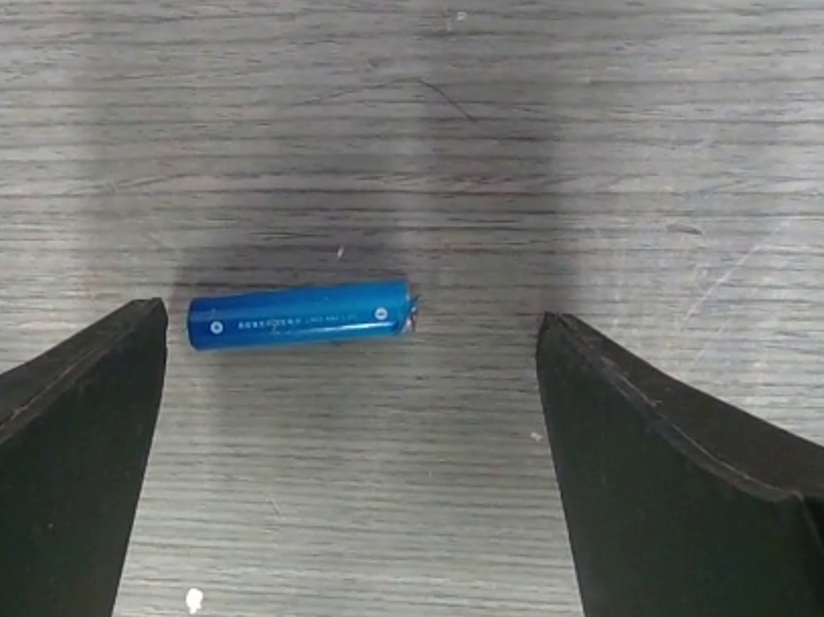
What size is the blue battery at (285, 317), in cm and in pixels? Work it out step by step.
True size ≈ 4.3 cm
Edge pixels: (189, 326), (415, 306)
Apparent size = √((415 - 189)² + (326 - 306)²) = 227 px
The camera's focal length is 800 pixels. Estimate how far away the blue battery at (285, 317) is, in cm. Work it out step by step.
Depth = focal length · true size / apparent size = 800 · 4.3 / 227 = 15.2 cm
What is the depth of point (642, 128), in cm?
14.2
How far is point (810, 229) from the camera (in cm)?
14.3
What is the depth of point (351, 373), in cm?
15.6
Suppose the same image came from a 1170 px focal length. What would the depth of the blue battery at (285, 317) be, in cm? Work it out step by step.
Depth = focal length · true size / apparent size = 1170 · 4.3 / 227 = 22.2 cm
